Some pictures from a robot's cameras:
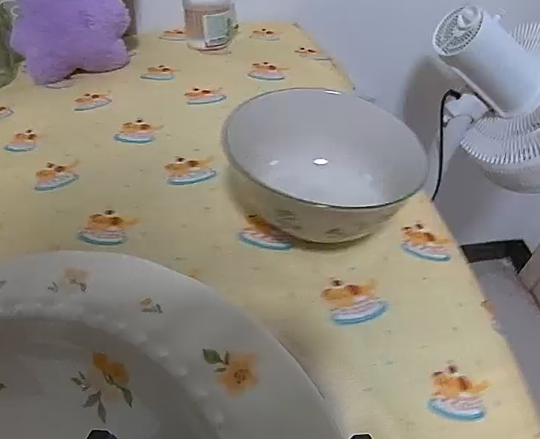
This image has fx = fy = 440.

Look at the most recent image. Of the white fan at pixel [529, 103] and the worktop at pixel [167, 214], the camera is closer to the worktop.
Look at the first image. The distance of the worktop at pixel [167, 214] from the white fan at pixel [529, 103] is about 516 mm.
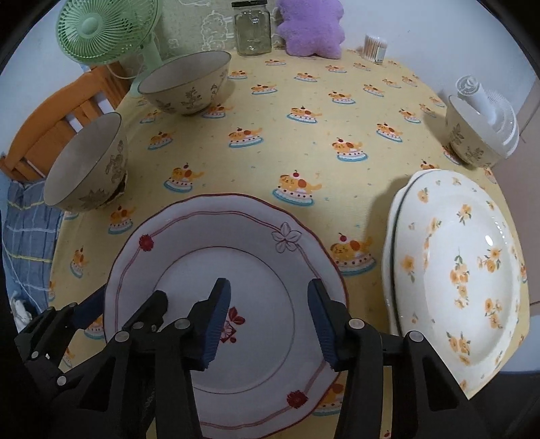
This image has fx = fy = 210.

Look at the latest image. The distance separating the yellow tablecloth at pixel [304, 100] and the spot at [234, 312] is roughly 266 mm.
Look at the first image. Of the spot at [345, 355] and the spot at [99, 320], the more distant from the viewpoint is the spot at [345, 355].
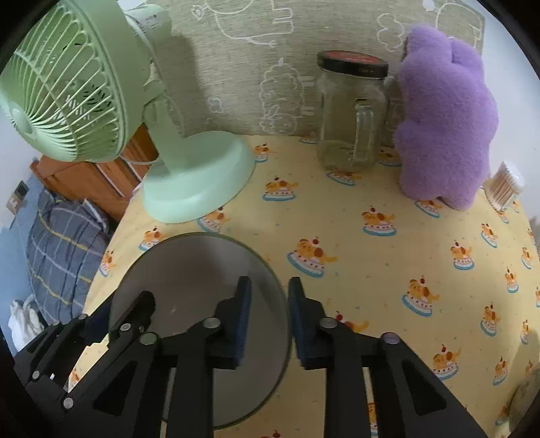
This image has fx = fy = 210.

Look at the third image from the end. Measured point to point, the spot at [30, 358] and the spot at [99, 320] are 32 mm apart.
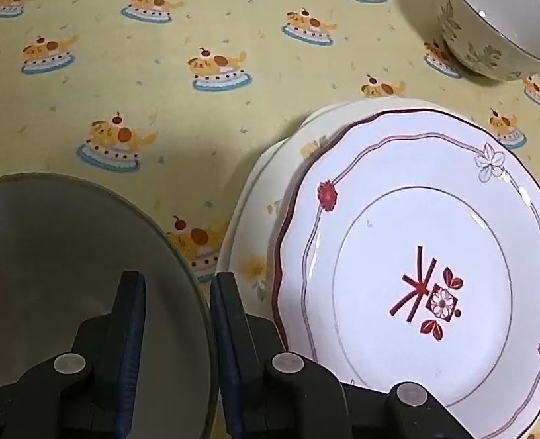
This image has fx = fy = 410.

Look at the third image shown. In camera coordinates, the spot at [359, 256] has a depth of 180 mm.
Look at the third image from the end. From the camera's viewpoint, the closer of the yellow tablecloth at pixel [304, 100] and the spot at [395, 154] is the spot at [395, 154].
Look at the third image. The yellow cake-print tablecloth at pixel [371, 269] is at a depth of 171 mm.
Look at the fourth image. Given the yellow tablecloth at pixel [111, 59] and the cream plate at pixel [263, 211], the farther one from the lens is the yellow tablecloth.
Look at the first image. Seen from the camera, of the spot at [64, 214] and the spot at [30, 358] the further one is the spot at [64, 214].
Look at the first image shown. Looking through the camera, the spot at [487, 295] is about 1188 mm away.
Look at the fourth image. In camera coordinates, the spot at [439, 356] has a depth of 185 mm.
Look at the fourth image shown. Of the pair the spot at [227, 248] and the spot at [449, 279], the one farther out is the spot at [449, 279].
